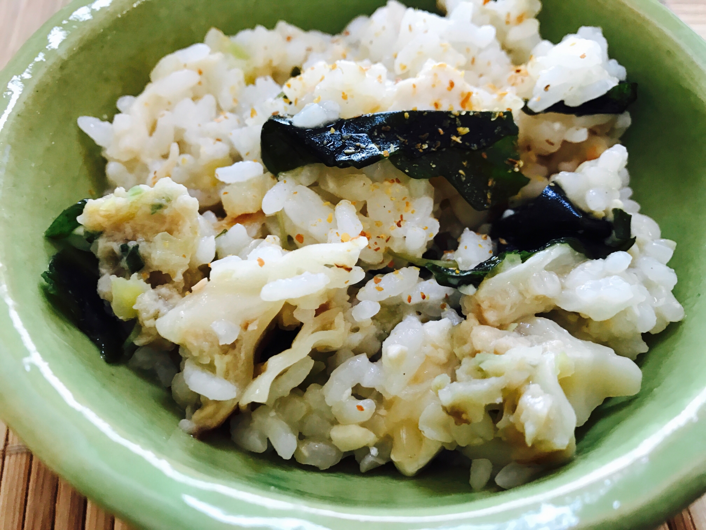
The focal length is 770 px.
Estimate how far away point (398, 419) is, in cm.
10.4
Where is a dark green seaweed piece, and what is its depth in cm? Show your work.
Pixel: (408, 148)
Edges: (260, 135), (516, 157)
Span in the image = sqrt((516 - 260)^2 + (157 - 135)^2) = 257 px
Real span: about 3.9 cm
Distance = focal length * real span / span in the image = 770 * 3.9 / 257 = 11.7 cm
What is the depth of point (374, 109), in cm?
11.9
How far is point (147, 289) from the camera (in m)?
0.105
